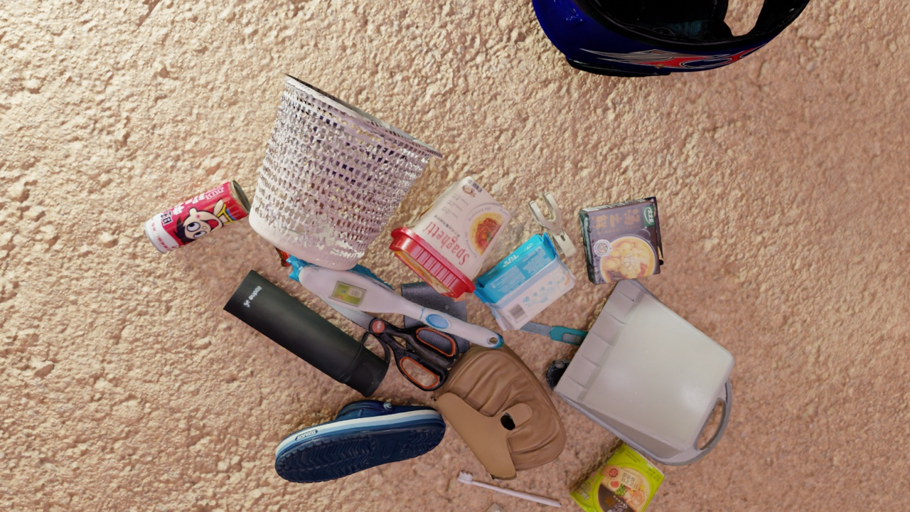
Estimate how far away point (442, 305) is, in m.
0.97
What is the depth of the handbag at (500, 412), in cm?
97.8
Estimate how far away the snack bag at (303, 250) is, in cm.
93.6
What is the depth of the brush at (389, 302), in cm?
91.6
